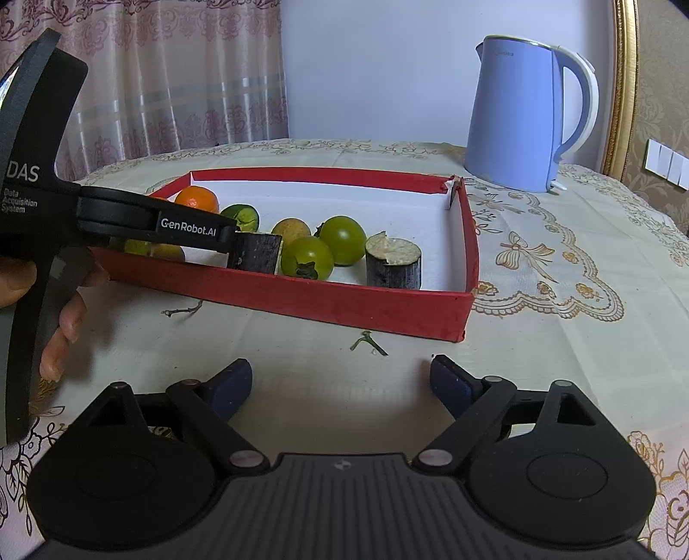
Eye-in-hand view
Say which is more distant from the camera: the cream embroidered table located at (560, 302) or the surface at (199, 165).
surface at (199, 165)
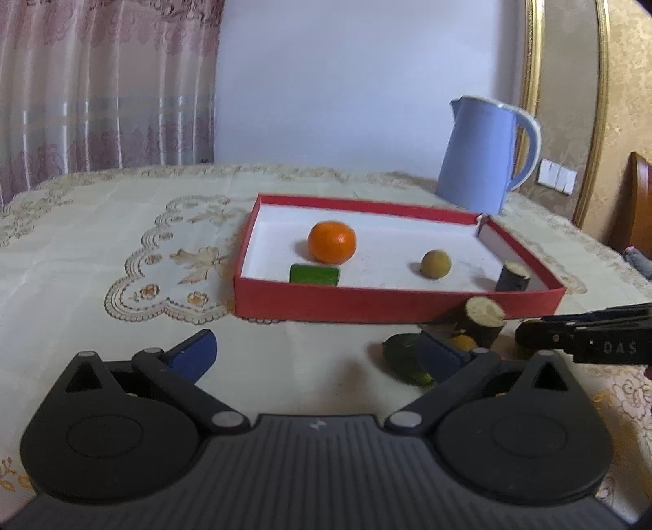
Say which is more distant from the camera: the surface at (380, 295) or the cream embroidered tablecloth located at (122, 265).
cream embroidered tablecloth located at (122, 265)
